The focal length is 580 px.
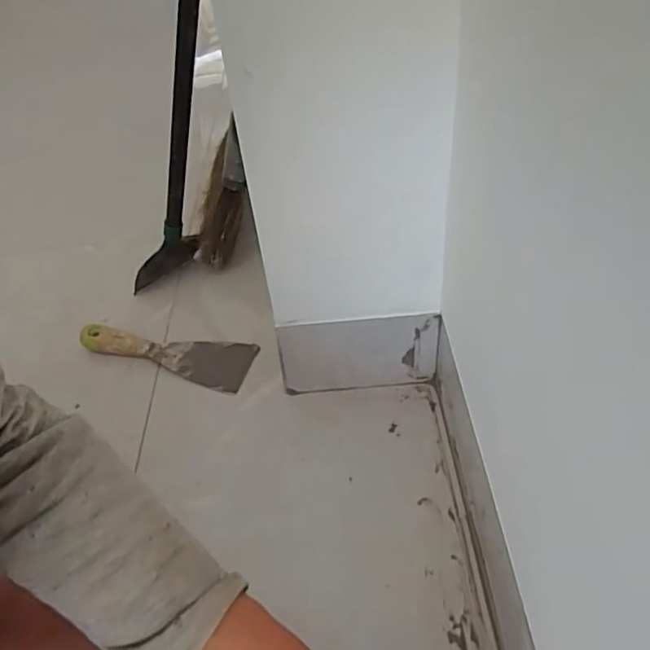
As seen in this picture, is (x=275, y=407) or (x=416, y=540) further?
(x=275, y=407)

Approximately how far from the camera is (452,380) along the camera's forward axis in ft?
1.898

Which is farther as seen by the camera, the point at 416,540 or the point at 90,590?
the point at 416,540

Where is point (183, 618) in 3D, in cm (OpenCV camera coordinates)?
(-7.5, 15.5, 30.7)

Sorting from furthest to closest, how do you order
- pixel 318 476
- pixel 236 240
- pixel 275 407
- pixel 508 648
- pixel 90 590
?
pixel 236 240 > pixel 275 407 > pixel 318 476 > pixel 508 648 > pixel 90 590

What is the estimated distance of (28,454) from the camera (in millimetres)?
312

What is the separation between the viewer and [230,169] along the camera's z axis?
72.1 cm

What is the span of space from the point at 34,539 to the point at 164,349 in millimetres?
356

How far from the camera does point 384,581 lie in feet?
1.530

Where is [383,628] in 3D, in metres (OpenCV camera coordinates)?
(0.044, 0.232, 0.442)

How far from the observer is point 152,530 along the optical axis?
1.066 feet

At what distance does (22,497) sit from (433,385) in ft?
1.311

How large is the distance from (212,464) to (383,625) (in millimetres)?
216

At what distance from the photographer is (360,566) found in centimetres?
47.7

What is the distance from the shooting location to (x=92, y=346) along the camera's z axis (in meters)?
0.666

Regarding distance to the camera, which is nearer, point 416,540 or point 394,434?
point 416,540

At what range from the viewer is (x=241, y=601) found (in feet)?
1.078

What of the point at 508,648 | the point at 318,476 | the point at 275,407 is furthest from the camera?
the point at 275,407

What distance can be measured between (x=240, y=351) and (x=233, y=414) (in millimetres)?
84

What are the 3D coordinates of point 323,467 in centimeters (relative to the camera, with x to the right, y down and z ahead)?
(-0.1, 13.4, 54.6)

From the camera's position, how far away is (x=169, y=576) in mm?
318

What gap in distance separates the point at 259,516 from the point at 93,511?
8.85 inches

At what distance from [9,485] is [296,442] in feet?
0.975
